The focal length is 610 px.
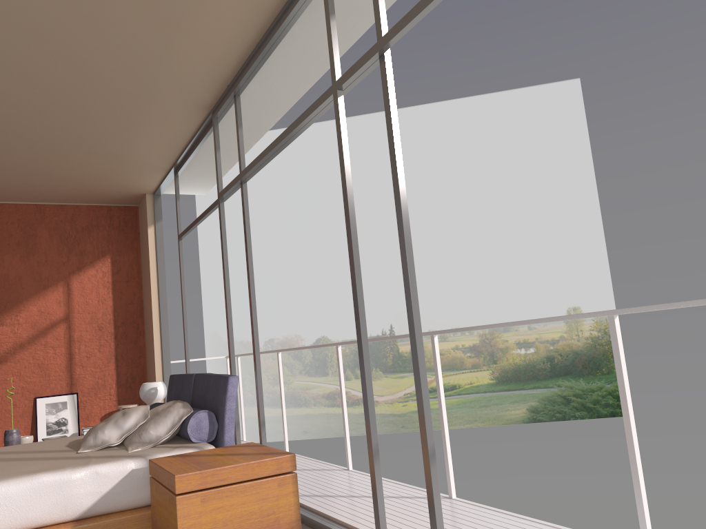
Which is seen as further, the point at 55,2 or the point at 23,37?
the point at 23,37

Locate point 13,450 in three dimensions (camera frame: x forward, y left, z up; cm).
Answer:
(416, 231, -126)

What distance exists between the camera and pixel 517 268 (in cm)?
2303

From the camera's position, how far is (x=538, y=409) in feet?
73.2

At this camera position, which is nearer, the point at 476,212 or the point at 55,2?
the point at 55,2

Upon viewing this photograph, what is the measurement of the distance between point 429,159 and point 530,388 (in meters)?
9.54

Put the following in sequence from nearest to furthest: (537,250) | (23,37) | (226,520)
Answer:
1. (226,520)
2. (23,37)
3. (537,250)

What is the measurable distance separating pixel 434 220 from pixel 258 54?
65.6ft

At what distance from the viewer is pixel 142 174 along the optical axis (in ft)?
22.3

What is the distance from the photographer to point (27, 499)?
296cm

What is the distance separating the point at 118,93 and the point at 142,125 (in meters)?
0.69

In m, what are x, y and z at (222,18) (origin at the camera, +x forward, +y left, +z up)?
(3.85, 0.82, 1.55)

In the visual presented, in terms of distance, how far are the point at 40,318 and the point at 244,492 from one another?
5.58 meters

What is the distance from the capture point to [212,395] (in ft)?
12.6

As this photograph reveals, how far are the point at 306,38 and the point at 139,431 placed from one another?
9.15 feet

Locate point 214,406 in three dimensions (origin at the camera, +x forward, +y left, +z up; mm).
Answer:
(3759, 850, -871)

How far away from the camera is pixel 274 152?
4098 mm

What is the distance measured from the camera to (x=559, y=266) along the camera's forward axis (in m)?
22.7

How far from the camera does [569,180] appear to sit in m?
23.0

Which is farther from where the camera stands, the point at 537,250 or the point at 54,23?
the point at 537,250

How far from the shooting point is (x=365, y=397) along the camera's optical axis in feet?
9.86

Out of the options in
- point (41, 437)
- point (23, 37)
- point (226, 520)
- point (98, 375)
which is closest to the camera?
point (226, 520)

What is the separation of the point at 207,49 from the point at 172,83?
0.59 m
